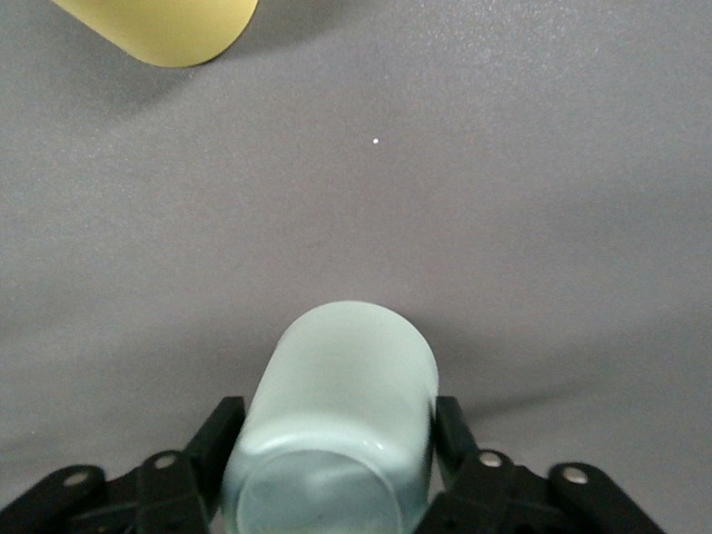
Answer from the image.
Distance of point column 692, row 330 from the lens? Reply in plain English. In this image, the depth of point column 692, row 330 is roughly 0.180 meters.
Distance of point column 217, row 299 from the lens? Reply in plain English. In this image, the depth of point column 217, row 299 is roughly 0.191 meters.
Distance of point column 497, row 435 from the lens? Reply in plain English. In this image, the depth of point column 497, row 435 is roughly 0.194 meters.
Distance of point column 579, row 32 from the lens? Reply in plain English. In this image, the depth of point column 579, row 32 is roughly 0.163 meters.
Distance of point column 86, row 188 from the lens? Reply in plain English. In this image, the depth of point column 86, row 188 is roughly 0.186 meters.
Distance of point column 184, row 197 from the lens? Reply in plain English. In this image, the depth of point column 184, row 197 is roughly 0.184 meters.
